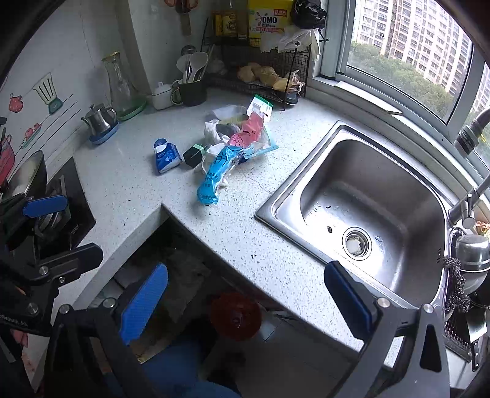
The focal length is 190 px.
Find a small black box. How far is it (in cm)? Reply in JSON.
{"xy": [192, 155], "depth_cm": 34.9}
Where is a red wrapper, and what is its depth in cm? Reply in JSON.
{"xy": [253, 129], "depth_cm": 31.5}
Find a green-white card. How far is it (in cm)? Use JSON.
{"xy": [260, 105], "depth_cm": 40.6}
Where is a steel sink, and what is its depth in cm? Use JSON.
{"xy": [367, 199], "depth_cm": 51.9}
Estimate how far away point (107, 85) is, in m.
0.400
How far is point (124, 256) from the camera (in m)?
0.301
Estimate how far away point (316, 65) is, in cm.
44.1
